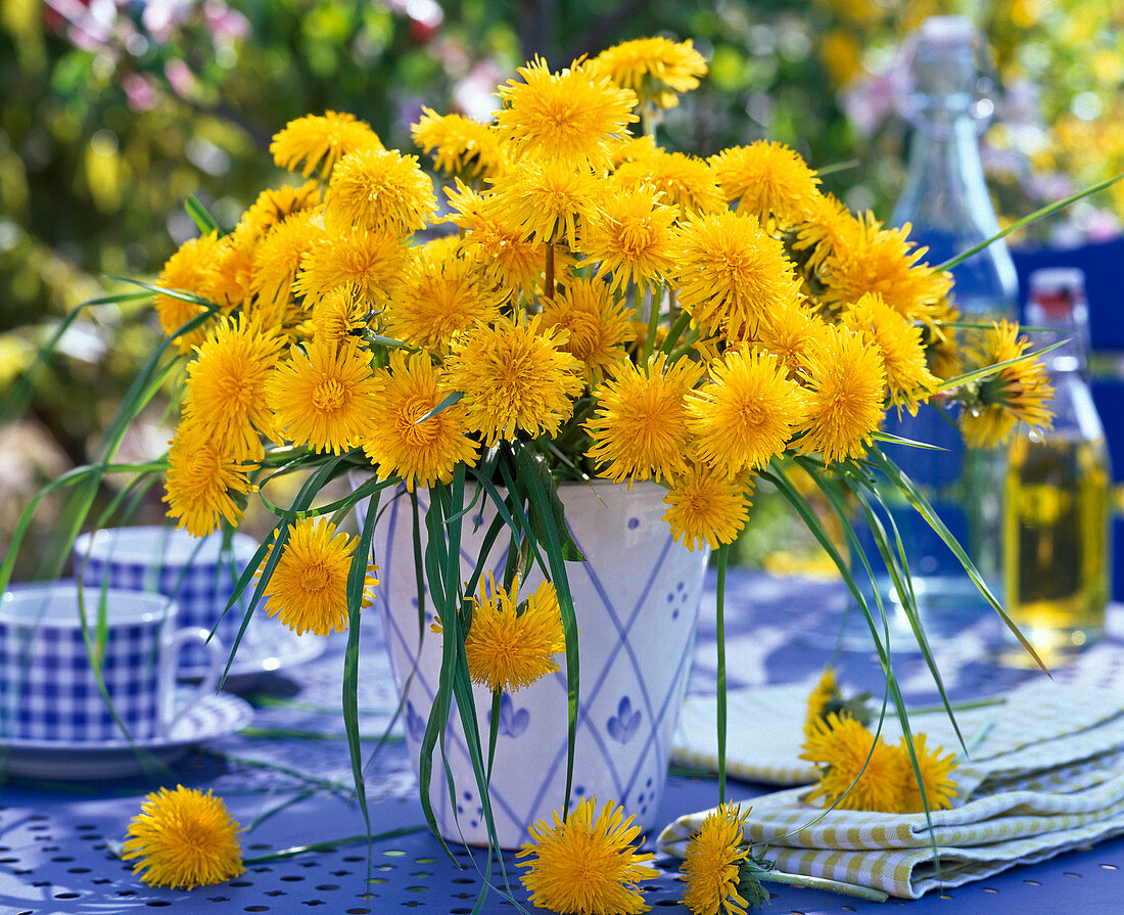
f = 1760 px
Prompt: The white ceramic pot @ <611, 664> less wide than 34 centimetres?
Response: Yep

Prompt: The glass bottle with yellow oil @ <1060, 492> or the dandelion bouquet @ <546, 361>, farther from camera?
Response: The glass bottle with yellow oil

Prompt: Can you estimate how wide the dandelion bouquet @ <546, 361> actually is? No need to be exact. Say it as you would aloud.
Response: Twenty-nine centimetres

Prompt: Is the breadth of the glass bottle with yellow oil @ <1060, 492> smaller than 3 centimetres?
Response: Nope

